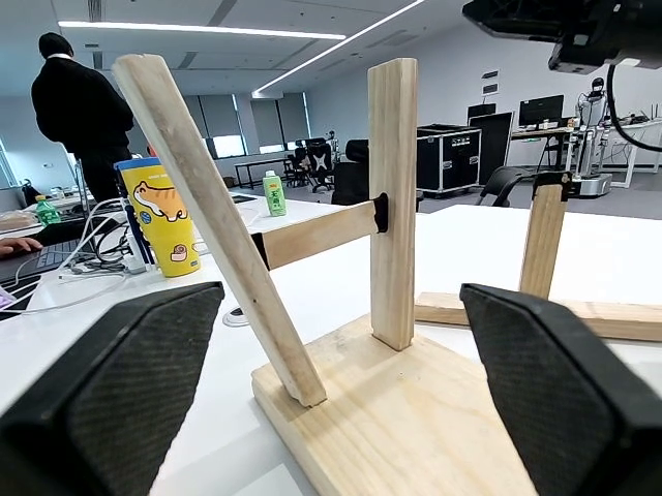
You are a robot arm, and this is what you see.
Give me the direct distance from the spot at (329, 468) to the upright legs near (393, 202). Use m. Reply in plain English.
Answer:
That's roughly 0.178 m.
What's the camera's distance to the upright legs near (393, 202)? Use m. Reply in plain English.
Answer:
About 0.235 m from the camera.
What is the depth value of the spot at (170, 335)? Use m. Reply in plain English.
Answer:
The depth is 0.071 m.
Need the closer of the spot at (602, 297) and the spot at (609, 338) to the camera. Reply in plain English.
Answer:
The closer one is the spot at (609, 338).
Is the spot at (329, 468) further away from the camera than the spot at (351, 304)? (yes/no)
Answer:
no
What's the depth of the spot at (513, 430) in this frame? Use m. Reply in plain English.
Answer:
0.072 m or so.
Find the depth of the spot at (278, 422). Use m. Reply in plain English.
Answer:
About 0.216 m from the camera.
